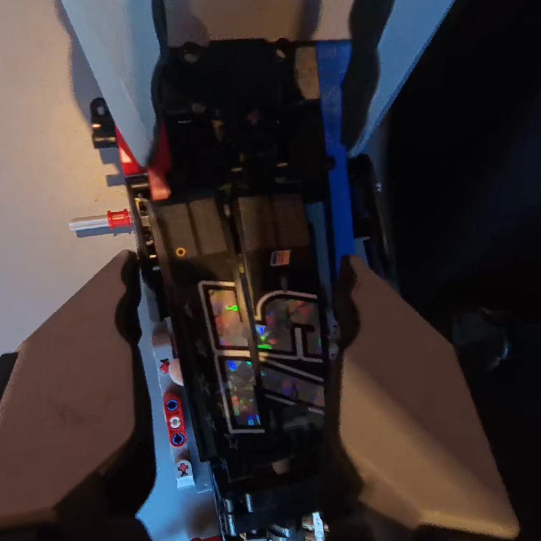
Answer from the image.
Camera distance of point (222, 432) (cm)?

Somewhere near 14.0 cm.

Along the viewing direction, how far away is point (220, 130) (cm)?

14.5 cm.

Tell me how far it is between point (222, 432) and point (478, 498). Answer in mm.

I'd say 91 mm.

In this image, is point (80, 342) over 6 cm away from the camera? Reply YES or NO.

YES

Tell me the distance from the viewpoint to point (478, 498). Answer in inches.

Depth: 2.5 in.

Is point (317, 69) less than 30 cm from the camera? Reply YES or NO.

YES

